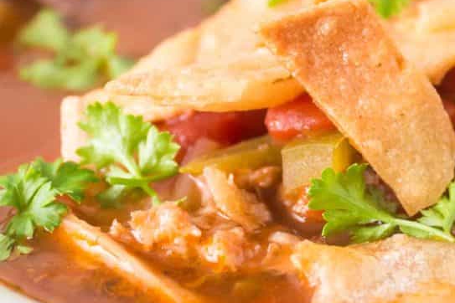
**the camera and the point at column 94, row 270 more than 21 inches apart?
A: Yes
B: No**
B

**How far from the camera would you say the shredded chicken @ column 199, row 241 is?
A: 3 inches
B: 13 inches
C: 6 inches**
B

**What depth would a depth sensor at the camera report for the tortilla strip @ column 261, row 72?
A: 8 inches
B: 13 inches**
B

